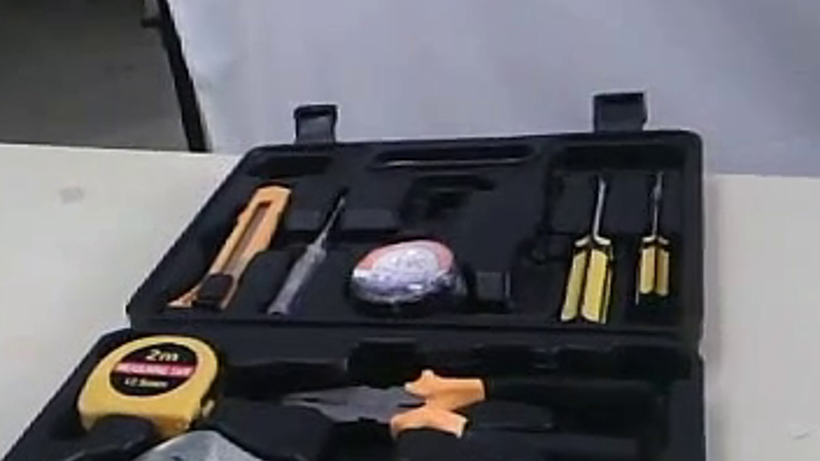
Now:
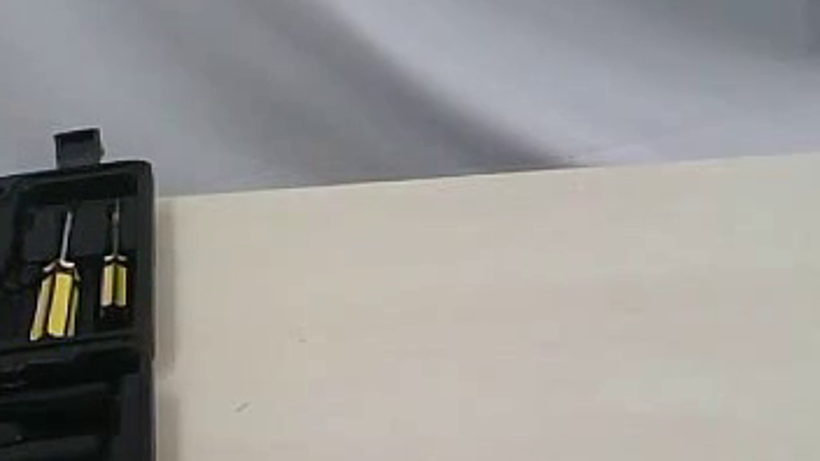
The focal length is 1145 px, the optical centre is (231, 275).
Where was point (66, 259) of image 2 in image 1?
[600, 235]
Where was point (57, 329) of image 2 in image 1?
[591, 312]
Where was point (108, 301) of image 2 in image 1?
[647, 288]
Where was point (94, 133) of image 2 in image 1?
[639, 97]
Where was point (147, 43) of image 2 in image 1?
out of view
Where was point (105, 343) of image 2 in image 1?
[648, 338]
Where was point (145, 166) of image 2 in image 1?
[694, 138]
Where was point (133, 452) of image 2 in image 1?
out of view
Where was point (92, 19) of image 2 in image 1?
out of view
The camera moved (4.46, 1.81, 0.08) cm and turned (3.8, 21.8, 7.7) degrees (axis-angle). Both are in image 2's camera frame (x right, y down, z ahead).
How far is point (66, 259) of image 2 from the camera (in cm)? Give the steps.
In image 1: (600, 235)
Lens distortion: small
Without the rotation = (600, 235) rotated by (-3.8, -21.8, -7.7) degrees = (150, 294)
Shift in x = 150 − 66 = 84 px
Pixels from centre = 150 − 231 = -81 px
Depth = (focal length × move right − pixels from centre × move ahead) / shift = (1145 × 4.46 − (-81) × 0.08) / 84 = (5106.7 − (-6.48)) / 84 = 5113.18 / 84 = 60.9 cm
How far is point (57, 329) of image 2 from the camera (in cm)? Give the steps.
In image 1: (591, 312)
Lens distortion: small
Without the rotation = (591, 312) rotated by (-3.8, -21.8, -7.7) degrees = (152, 368)
Shift in x = 152 − 57 = 95 px
Pixels from centre = 152 − 231 = -79 px
Depth = (focal length × move right − pixels from centre × move ahead) / shift = (1145 × 4.46 − (-79) × 0.08) / 95 = (5106.7 − (-6.32)) / 95 = 5113.02 / 95 = 53.8 cm
